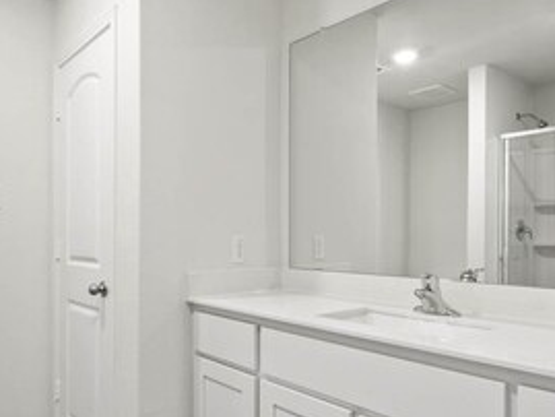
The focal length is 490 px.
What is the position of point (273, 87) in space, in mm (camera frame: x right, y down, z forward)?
(-49, -556, 2369)

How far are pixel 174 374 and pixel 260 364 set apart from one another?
449 mm

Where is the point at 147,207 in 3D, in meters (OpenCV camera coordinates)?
(-0.52, 0.00, 1.84)

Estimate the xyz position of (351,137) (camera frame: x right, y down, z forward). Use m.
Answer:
(0.28, -0.29, 2.17)

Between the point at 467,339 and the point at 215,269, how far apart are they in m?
1.05

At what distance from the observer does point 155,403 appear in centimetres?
184

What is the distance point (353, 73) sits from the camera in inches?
85.5

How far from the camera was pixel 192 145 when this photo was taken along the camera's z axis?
201cm

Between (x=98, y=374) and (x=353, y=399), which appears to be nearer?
(x=353, y=399)

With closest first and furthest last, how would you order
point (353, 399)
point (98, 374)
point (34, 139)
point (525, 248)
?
point (353, 399) → point (525, 248) → point (98, 374) → point (34, 139)

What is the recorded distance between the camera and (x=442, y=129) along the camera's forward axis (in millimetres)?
1931

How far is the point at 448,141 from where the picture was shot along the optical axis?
1.91 metres

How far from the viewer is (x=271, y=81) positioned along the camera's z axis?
7.75 feet

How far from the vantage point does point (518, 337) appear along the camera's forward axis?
1429 millimetres

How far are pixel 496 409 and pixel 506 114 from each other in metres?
1.00

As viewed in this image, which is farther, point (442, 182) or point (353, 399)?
point (442, 182)

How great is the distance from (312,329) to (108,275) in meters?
0.96

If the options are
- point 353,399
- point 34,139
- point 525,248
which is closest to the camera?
point 353,399

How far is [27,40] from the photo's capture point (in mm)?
2443

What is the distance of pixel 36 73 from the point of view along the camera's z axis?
8.09ft

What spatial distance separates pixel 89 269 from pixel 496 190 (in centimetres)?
165

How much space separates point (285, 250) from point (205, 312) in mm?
574

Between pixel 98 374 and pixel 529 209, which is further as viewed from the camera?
pixel 98 374
